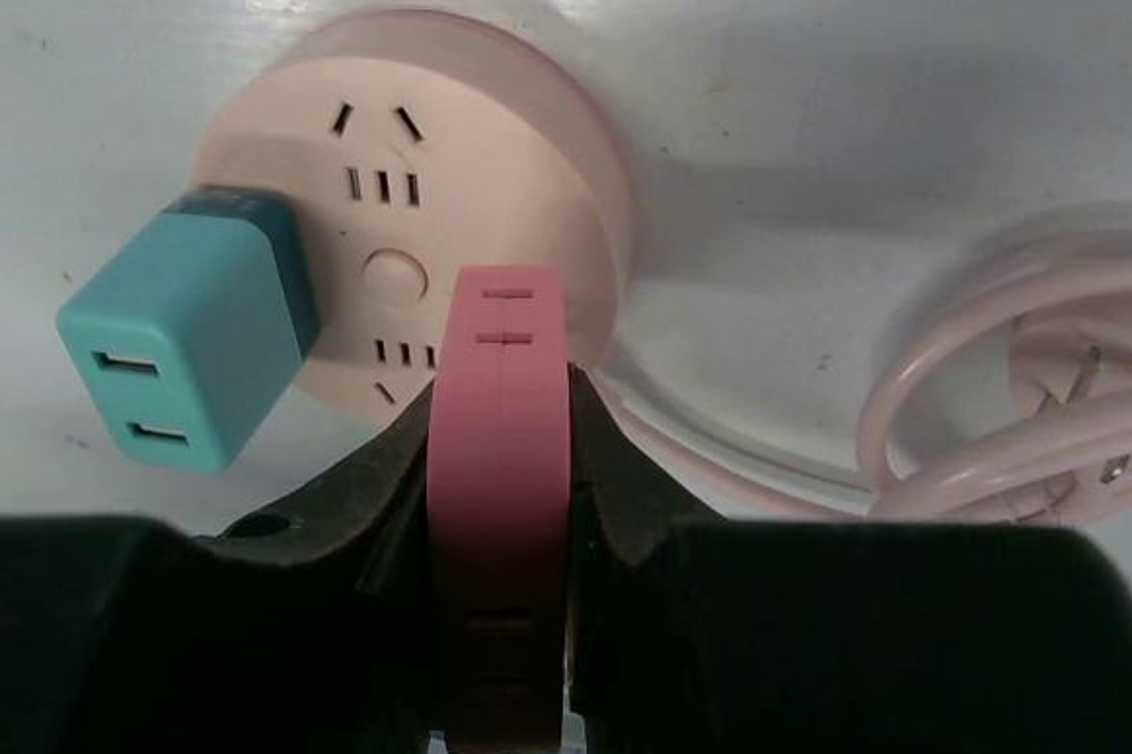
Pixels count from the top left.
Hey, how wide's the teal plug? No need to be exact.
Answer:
About 52 mm.
